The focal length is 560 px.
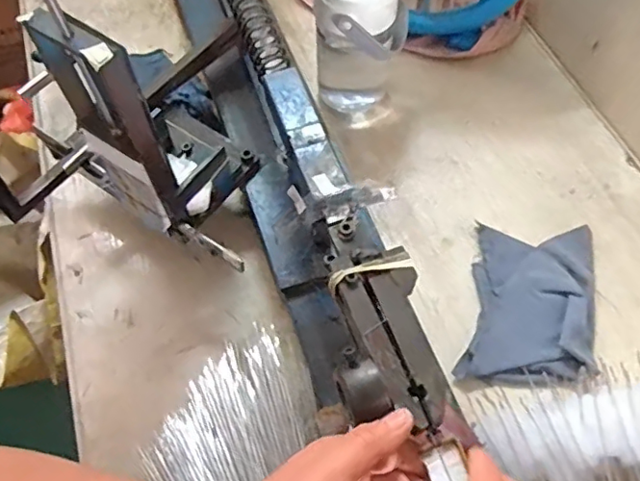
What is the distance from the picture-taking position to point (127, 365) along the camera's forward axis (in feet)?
1.666

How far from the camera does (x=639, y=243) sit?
560 millimetres

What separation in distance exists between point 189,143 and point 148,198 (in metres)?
0.109

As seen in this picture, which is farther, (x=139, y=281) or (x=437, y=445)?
(x=139, y=281)

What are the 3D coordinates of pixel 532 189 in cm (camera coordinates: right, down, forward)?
(22.4, -5.4, 58.7)

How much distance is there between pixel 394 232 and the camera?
0.571 meters

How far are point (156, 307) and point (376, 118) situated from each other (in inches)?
12.55

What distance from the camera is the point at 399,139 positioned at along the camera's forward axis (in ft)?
2.073

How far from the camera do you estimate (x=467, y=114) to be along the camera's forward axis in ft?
2.090

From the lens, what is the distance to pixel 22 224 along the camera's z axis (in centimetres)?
67.1

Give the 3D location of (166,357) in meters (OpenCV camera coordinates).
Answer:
(-0.138, 0.105, 0.512)

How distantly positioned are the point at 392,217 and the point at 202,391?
0.826ft

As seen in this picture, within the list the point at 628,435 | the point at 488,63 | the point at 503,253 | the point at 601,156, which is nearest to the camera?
the point at 628,435

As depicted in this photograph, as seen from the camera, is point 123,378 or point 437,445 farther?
point 123,378

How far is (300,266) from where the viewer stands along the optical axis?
1.602ft

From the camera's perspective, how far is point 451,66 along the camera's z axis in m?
0.673

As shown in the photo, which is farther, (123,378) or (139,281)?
(139,281)

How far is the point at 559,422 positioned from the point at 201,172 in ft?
1.111

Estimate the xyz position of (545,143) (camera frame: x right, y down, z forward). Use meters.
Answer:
(0.253, -0.109, 0.624)

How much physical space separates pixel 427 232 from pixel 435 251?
23 millimetres

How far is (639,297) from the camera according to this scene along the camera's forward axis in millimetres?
531

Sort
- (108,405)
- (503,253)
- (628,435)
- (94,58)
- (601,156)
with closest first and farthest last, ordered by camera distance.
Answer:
(94,58) < (628,435) < (108,405) < (503,253) < (601,156)

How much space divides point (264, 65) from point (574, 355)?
362mm
